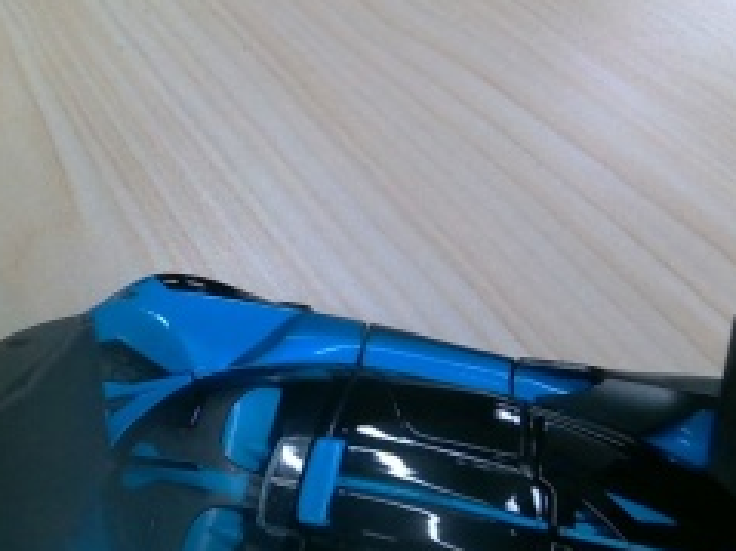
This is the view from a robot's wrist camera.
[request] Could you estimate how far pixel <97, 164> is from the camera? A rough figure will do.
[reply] Pixel <97, 164> sits about 16 centimeters away.
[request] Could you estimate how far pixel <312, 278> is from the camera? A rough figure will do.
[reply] Pixel <312, 278> sits about 14 centimeters away.
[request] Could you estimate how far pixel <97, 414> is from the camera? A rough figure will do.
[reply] Pixel <97, 414> sits about 8 centimeters away.
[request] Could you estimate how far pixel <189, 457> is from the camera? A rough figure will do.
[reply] Pixel <189, 457> sits about 9 centimeters away.
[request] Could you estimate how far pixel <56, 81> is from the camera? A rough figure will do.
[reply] Pixel <56, 81> sits about 18 centimeters away.
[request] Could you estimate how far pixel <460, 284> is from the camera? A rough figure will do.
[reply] Pixel <460, 284> sits about 14 centimeters away.
